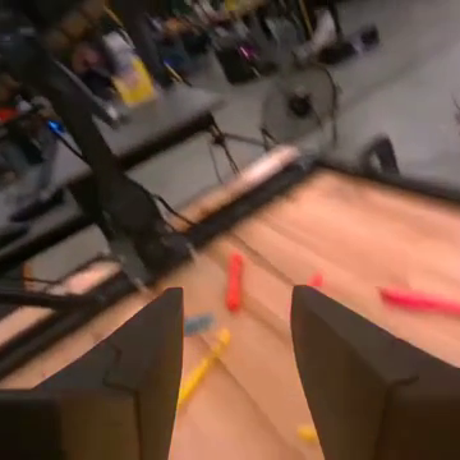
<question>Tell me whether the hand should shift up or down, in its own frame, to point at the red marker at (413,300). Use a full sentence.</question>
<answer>For pointing at the red marker at (413,300), the required vertical shift in gripper coordinates is down.</answer>
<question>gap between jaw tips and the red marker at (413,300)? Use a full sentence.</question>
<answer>From the fingertips, the distance to the red marker at (413,300) comes to 42.4 cm.</answer>
